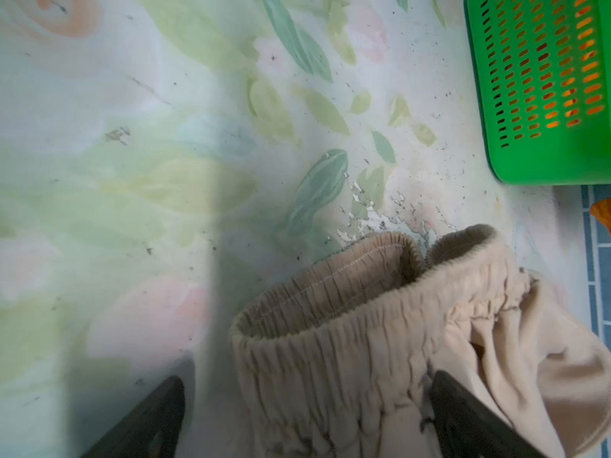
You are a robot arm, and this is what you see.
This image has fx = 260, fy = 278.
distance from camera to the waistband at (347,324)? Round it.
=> 9 cm
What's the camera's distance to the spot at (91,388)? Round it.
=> 9 cm
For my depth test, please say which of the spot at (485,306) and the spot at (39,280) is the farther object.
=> the spot at (485,306)
